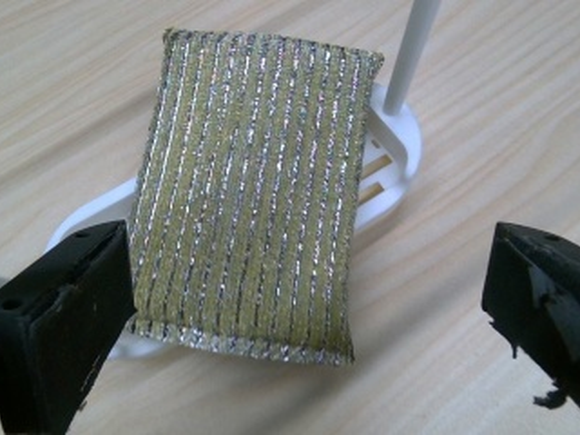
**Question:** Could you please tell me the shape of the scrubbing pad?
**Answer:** Roughly rectangular

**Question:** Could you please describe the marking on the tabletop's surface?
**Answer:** The tabletop has a pale wood-grain pattern.

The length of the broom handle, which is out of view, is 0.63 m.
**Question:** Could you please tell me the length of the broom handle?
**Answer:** The broom handle is 0.63 m long.

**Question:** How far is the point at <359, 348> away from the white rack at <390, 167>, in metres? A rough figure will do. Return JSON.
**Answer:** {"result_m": 0.08}

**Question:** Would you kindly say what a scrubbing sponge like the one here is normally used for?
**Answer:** It is normally used for scrubbing dishes and other surfaces clean.

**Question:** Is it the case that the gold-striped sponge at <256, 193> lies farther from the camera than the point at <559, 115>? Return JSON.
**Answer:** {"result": false}

